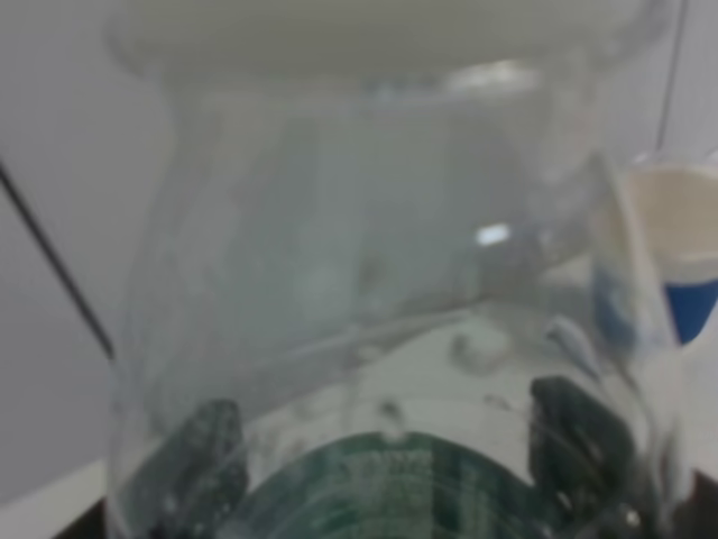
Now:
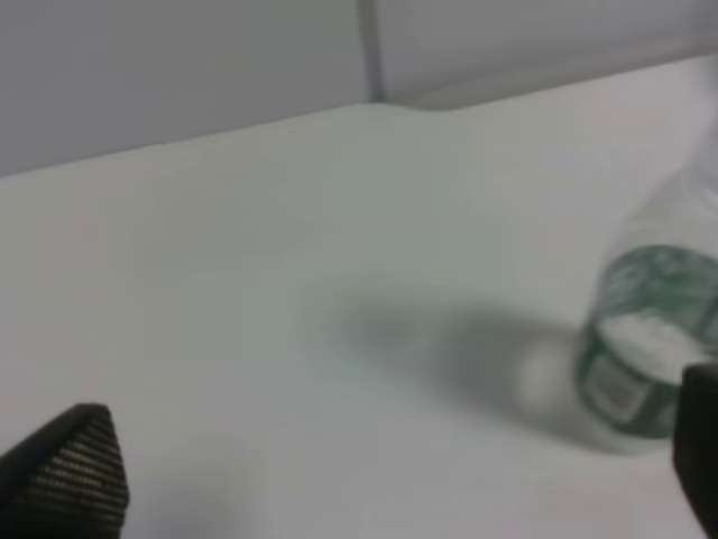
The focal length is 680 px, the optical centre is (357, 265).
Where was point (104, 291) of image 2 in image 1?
out of view
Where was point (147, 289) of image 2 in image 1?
out of view
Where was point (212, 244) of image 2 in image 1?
out of view
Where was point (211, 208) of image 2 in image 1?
out of view
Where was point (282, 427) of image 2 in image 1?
out of view
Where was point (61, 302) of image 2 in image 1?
out of view
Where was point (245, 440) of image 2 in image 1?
out of view
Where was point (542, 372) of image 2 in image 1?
out of view
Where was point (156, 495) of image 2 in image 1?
out of view
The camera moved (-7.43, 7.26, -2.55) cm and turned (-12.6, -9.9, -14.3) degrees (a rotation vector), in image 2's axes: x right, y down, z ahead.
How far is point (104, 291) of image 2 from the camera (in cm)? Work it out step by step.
Same point in image 1: out of view, so can't triangulate
Depth by eye ~ 31.2 cm
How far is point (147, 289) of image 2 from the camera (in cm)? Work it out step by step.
Same point in image 1: out of view, so can't triangulate
Depth by eye ~ 31.2 cm
